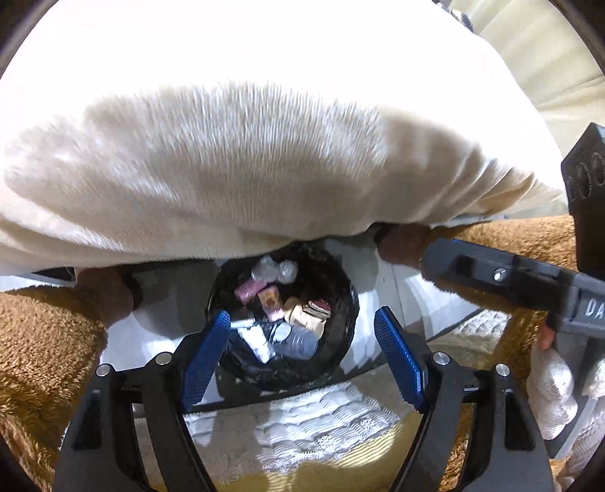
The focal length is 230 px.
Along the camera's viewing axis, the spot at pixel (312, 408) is 30.6 cm out.
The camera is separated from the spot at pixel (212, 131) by 6.1 cm.
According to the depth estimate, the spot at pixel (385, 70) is 6.8 cm from the camera.
